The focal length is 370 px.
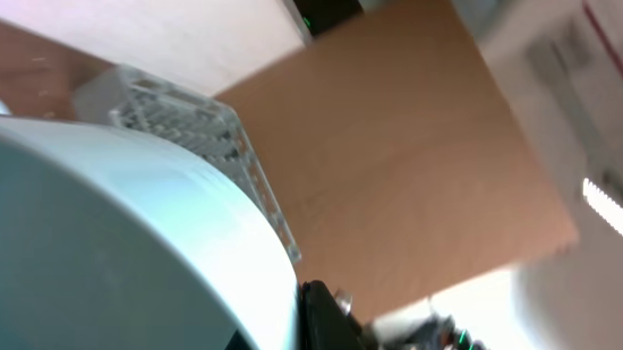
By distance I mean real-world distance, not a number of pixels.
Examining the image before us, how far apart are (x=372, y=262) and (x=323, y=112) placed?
0.449 metres

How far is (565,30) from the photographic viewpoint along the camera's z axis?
2875mm

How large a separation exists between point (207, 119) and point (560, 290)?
10.193 ft

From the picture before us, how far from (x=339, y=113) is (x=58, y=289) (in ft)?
3.224

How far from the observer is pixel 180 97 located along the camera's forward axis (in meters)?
0.748

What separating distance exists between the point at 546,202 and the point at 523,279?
2.339m

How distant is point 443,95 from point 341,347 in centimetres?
104.2

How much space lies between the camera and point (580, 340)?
2834 millimetres

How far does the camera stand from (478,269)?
3.253ft

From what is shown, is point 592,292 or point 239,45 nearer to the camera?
point 239,45

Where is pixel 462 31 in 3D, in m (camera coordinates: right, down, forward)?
(0.408, -0.391, 1.005)

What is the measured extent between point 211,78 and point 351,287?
2.328ft

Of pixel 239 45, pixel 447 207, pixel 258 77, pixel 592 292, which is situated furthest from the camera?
pixel 592 292

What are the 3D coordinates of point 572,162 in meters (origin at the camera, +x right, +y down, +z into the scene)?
(2.011, -0.097, 2.908)

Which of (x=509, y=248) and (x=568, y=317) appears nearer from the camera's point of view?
(x=509, y=248)

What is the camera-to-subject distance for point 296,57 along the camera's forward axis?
1101 millimetres

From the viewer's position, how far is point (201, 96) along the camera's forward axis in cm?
83.4

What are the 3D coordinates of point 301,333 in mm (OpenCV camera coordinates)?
(-2, 35, 81)

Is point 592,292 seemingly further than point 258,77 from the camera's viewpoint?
Yes

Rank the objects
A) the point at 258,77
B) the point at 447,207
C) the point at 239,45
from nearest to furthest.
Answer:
the point at 239,45 → the point at 447,207 → the point at 258,77

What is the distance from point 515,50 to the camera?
9.813 feet

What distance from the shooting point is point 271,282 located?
0.082m

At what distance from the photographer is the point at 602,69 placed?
2.821 m
